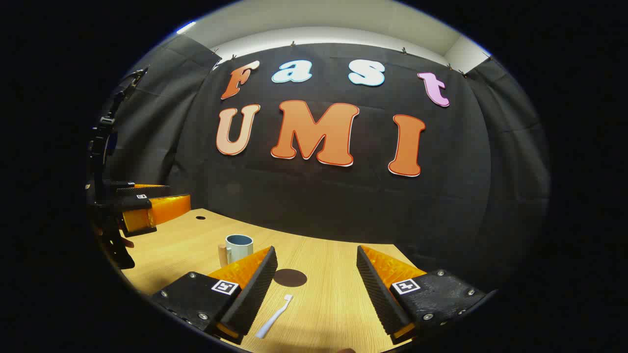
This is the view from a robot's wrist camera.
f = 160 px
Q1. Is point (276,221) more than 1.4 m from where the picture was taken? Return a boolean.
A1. false

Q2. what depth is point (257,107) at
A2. 0.635 m

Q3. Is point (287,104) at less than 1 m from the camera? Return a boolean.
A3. true

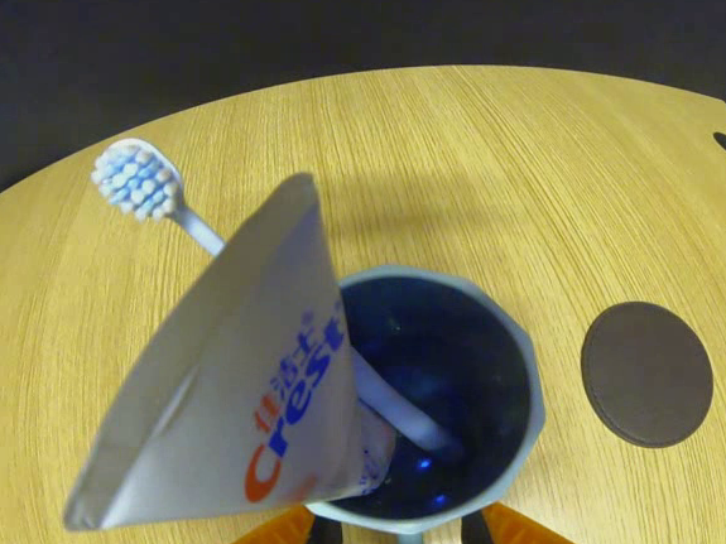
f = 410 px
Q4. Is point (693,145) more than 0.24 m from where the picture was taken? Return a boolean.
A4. true

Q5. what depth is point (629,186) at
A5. 0.326 m

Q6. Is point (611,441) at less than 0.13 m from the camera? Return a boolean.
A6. false

